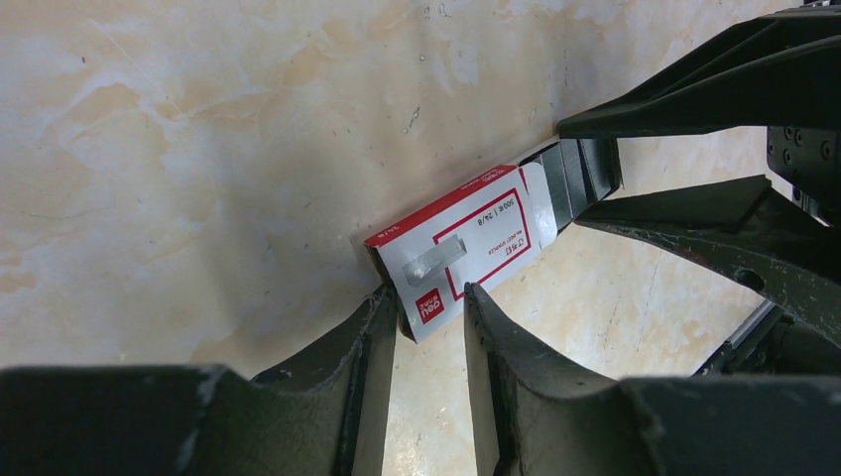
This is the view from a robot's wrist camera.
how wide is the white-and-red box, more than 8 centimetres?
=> No.
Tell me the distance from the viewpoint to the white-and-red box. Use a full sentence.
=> In camera coordinates, the white-and-red box has a depth of 15.8 centimetres.
